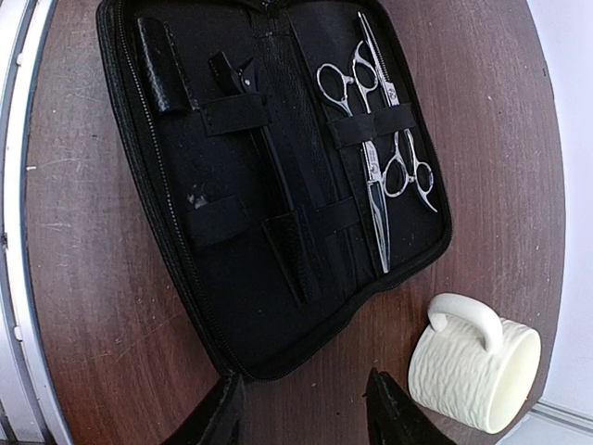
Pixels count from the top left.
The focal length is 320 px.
Where is the ribbed cream mug left-right relative to the gripper fingers, and how far? [inches] Use signs: + is right.
4.9

How far would the fingers have to move in a straight line to touch the strapped-in scissors at (377, 203)? [inches]
5.4

What's the left-right separation from the fingertips to the black case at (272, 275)? [inches] Use signs: + is right.
-0.7

Given the gripper's current pointing direction, how far ahead of the fingertips is the black case? [inches]
3.2

